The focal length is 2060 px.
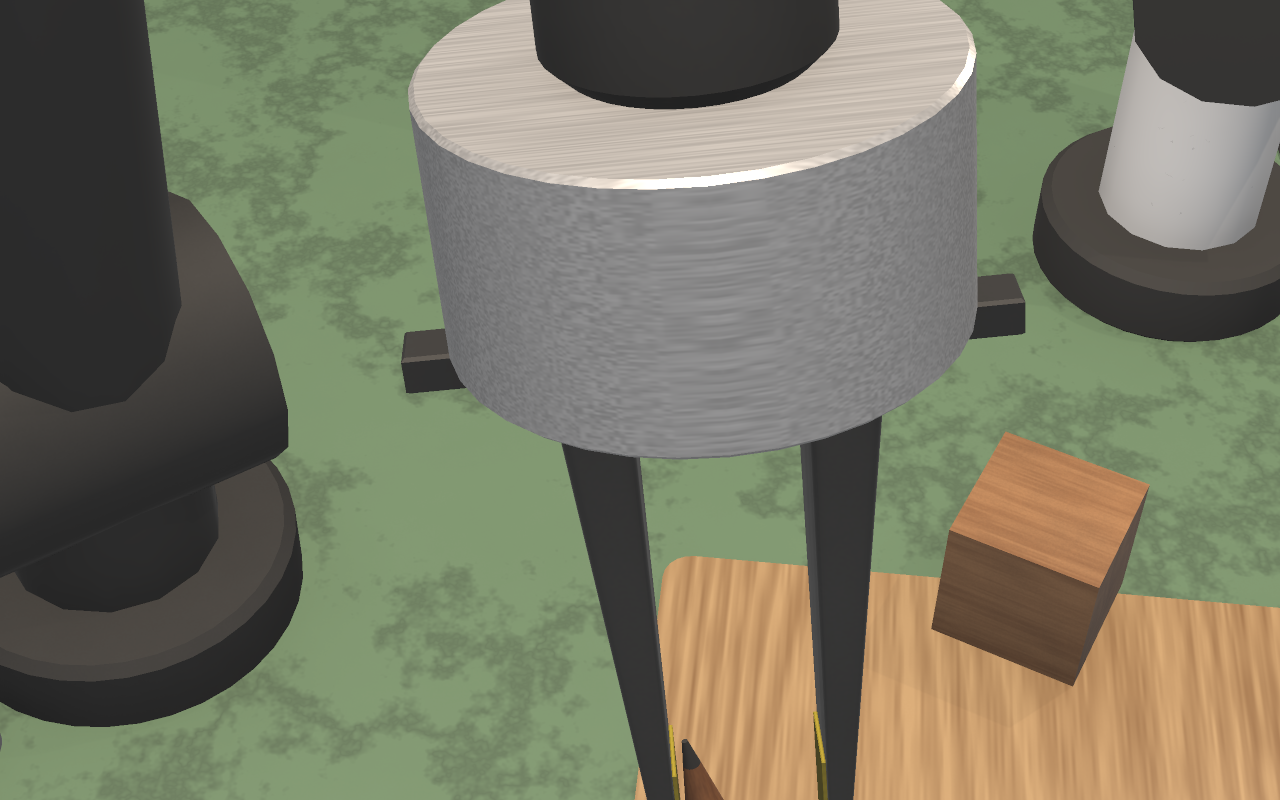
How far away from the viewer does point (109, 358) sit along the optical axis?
656 millimetres

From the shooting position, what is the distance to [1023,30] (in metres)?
1.074

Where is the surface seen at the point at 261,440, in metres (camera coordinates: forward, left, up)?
(0.715, 0.131, -0.014)

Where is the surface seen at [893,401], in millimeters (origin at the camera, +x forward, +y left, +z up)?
(268, -33, 0)

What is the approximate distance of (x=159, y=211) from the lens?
640mm

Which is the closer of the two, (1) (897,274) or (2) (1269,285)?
(1) (897,274)

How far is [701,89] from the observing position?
0.838 feet

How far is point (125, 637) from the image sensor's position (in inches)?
28.98

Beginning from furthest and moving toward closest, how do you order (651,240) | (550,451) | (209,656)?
(550,451) → (209,656) → (651,240)

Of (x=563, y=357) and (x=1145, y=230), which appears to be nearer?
(x=563, y=357)

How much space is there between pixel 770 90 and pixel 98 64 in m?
0.355

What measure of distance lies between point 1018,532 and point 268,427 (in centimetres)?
27.0

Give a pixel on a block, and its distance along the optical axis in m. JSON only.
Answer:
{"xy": [1038, 557], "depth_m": 0.737}

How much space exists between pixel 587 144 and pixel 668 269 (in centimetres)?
1.9

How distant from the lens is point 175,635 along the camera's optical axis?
29.02 inches

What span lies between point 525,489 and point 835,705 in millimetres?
520

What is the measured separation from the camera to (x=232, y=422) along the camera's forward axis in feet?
2.294

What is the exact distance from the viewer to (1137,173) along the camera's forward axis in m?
0.885
